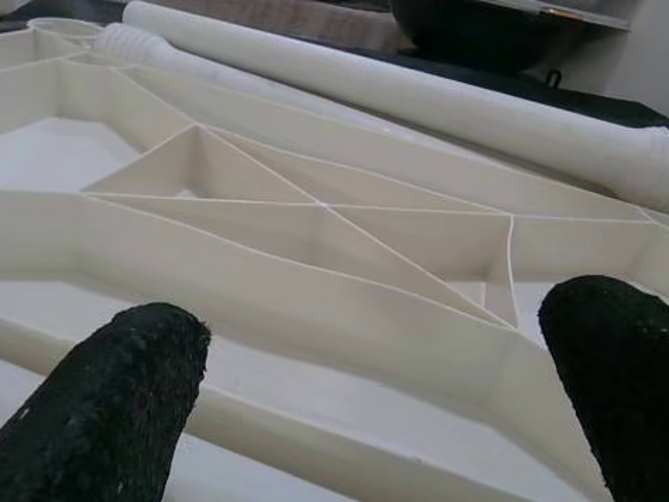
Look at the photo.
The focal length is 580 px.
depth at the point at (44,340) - 0.152 meters
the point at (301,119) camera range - 0.356 meters
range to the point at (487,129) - 0.366 meters
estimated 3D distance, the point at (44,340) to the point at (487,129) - 0.294 meters
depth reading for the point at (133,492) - 0.071 meters
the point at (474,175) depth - 0.344 meters
